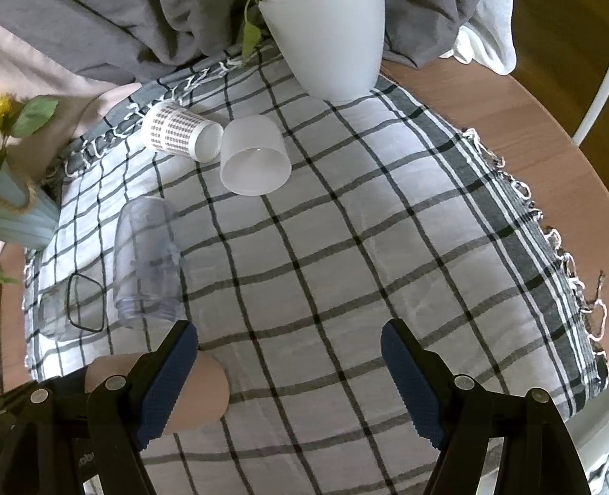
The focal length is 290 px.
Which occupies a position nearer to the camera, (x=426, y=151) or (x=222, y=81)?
(x=426, y=151)

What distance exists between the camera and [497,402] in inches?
2.59

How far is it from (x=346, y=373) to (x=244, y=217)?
0.18 metres

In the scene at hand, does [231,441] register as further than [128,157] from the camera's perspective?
No

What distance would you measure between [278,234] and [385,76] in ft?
0.85

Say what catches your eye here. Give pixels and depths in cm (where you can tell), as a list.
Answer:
- white plant pot (326, 44): 24.5 cm
- cloth (331, 276): 25.1 cm
- sunflower vase (18, 215)

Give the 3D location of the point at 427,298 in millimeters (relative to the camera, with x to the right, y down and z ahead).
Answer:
(102, 43, 225)

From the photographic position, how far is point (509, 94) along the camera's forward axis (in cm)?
29.3

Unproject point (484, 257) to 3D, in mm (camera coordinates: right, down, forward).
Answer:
(161, 9, 225)

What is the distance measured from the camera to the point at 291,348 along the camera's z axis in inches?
9.22

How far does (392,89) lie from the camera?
316 millimetres

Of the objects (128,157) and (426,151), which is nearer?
(426,151)

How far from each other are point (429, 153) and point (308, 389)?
0.835 feet

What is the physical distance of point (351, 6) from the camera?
20.2 cm

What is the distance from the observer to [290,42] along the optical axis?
254mm

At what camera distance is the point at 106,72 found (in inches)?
14.41

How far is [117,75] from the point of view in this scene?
1.238 feet

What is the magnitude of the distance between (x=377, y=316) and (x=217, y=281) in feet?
0.50
